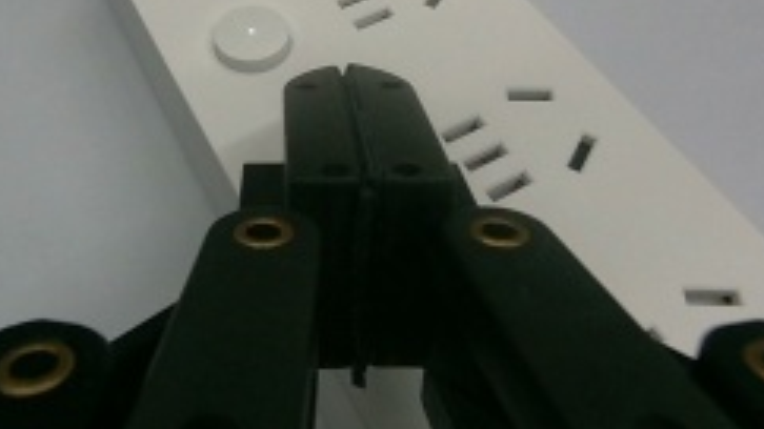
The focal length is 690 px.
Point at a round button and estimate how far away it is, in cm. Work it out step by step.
Position in the image: (254, 36)
Edges: (213, 39), (288, 39)
Size in the image = 288 - 213 = 75 px
Actual size ≈ 1.4 cm
Depth = focal length · actual size / size in the image = 690 · 1.4 / 75 = 12.9 cm
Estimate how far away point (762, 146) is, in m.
0.147
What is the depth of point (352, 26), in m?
0.130
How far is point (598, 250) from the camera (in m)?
0.102
